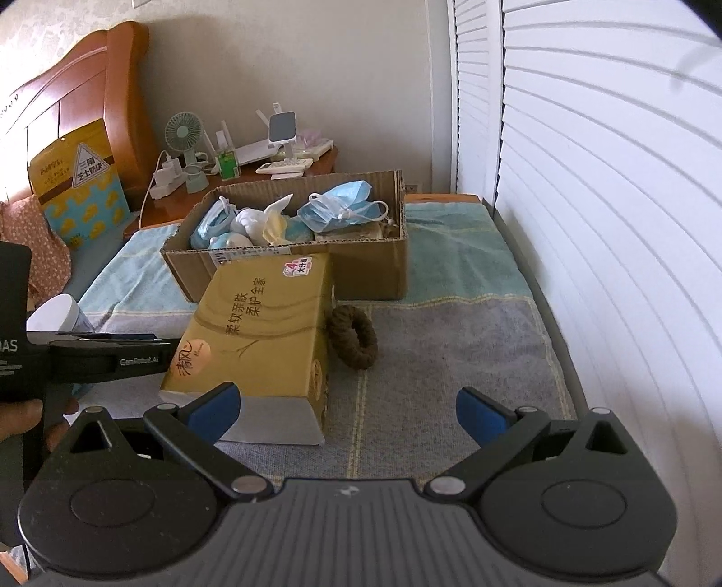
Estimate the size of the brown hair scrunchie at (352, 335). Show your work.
True size ≈ 4.8 cm
Edges: (338, 306), (368, 367)
Size in pixels = √((368 − 338)² + (367 − 306)²) = 68 px
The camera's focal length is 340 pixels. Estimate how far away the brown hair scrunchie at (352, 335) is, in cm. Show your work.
Distance from the camera = focal length × true size / size in pixels = 340 × 4.8 / 68 = 24.0 cm
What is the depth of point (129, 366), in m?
0.17
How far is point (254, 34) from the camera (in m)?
0.66
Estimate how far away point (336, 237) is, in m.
0.31
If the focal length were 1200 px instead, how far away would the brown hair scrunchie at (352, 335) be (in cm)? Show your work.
Distance from the camera = focal length × true size / size in pixels = 1200 × 4.8 / 68 = 84.7 cm
